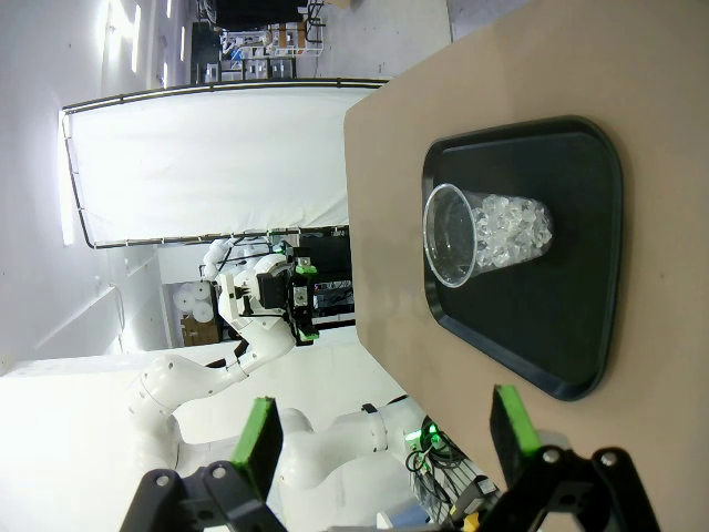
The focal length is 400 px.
The cup @ (483, 234) is at a depth of 0.3 metres.
The depth of the surface at (428, 40) is 2.1 metres.
The estimated depth of the surface at (289, 274) from the camera is 0.6 metres.
